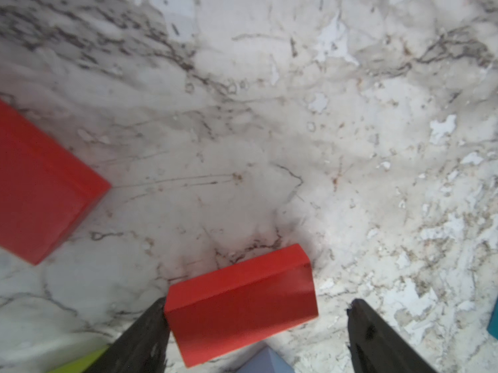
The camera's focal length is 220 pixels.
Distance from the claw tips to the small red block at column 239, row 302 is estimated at 1.1 centimetres.
